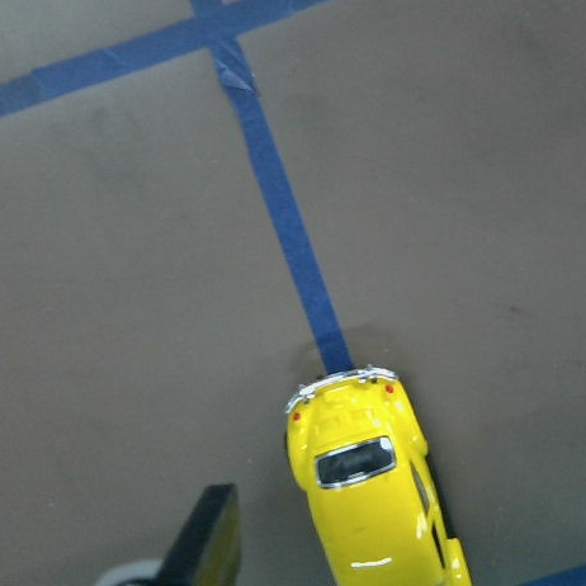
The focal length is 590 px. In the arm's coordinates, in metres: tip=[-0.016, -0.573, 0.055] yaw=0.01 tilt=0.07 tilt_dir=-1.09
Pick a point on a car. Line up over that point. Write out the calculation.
Car: at (358, 449)
Spot straight below the gripper: (405, 449)
Gap right in the picture ≈ -0.016 m
Gap up in the picture ≈ 0.000 m
Picture right, in the arm's axes = (cos(yaw), sin(yaw)) = (cos(0.01), sin(0.01)) = (1.000, 0.010)
Picture up, in the arm's axes = (-sin(yaw), cos(yaw)) = (-0.010, 1.000)
Move = gap right * picture right + gap up * picture up = -0.016 * (1.000, 0.010) + 0.000 * (-0.010, 1.000) = (-0.016, 0.000) m
New position = tip + move = (-0.016, -0.573) + (-0.016, 0.000) = (-0.032, -0.573) m
Distance to move = sqrt((-0.016)^2 + 0.000^2) = 0.016 m
Lined up before the move (within 0.02 m)? 0.016 < 0.02, so yes
